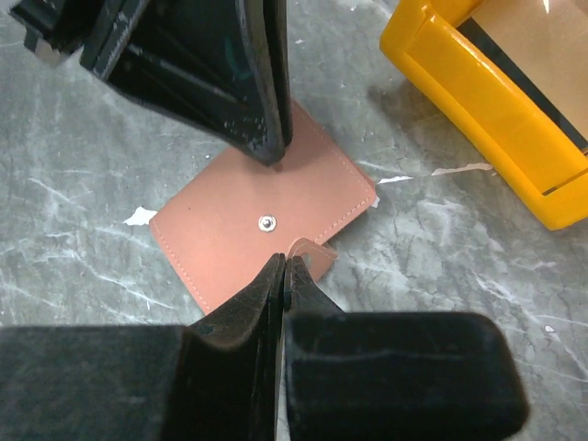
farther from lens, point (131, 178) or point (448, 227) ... point (131, 178)
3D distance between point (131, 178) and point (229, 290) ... 10.3 centimetres
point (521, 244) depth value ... 17.9 centimetres
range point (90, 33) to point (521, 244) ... 20.5 centimetres
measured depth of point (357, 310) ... 19.1 centimetres
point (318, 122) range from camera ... 20.7 centimetres
